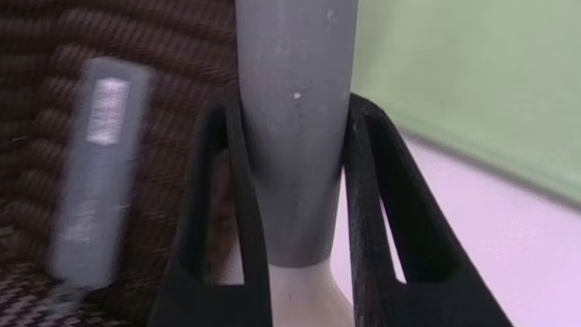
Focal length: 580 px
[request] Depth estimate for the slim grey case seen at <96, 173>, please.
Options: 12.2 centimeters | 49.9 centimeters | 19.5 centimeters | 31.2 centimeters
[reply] 31.2 centimeters
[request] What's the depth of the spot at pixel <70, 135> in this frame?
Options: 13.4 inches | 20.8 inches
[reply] 13.4 inches
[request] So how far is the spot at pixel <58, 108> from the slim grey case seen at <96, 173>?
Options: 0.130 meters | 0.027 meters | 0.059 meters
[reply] 0.059 meters
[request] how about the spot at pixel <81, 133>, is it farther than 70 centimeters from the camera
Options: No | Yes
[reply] No
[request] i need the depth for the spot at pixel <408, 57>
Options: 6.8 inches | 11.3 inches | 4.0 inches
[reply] 11.3 inches
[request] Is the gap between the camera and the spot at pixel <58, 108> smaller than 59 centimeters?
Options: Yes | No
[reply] Yes
